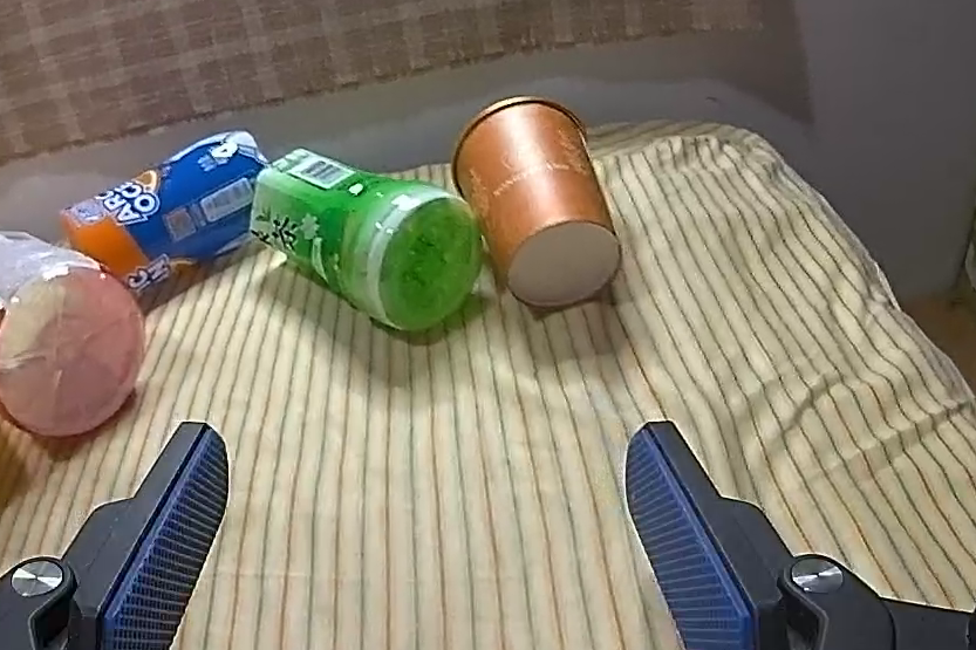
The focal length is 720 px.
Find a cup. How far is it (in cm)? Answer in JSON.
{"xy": [523, 162], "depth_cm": 31.7}
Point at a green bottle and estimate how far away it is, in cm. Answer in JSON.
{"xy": [398, 246], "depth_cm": 30.1}
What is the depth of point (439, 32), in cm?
44.0
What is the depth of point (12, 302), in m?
0.257
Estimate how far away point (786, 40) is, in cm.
47.0
